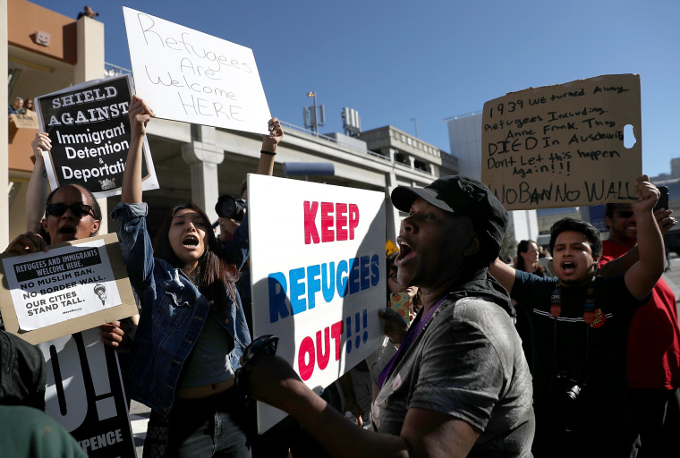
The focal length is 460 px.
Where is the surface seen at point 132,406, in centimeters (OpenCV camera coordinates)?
(-248, 213, 549)

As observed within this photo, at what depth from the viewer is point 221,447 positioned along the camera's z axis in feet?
7.04

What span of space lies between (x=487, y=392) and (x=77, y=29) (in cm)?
1546

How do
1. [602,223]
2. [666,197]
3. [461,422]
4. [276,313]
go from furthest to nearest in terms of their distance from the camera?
[602,223] > [666,197] > [276,313] > [461,422]

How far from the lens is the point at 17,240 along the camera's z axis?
1862mm

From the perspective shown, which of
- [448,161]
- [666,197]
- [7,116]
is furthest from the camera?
[448,161]

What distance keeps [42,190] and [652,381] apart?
373cm

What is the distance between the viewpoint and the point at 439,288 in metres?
1.42

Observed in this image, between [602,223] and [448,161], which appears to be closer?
[602,223]

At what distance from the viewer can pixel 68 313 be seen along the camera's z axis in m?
1.91

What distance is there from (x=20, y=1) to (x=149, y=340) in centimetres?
1333

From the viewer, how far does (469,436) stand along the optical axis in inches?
41.4

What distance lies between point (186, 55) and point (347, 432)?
7.30 ft

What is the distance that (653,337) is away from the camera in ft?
8.96

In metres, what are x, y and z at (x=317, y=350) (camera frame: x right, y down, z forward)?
(-0.09, 0.47, 1.76)

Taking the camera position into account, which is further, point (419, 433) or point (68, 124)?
point (68, 124)

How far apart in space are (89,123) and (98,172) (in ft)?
1.11

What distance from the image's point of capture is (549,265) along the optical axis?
26.2ft

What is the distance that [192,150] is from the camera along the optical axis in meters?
15.7

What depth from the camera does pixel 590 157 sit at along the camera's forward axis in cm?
287

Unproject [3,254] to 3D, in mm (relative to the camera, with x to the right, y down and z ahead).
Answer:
(-1284, 97, 1747)

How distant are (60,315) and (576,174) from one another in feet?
9.61

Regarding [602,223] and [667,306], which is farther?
[602,223]
